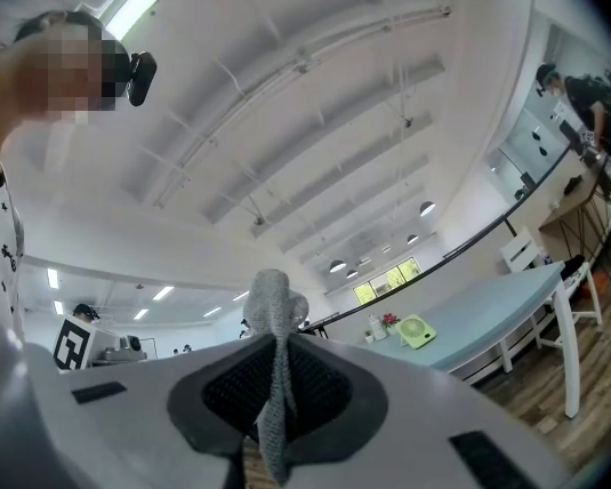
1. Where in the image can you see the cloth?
(276, 366)
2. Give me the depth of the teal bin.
No teal bin in this image
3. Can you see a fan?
Yep
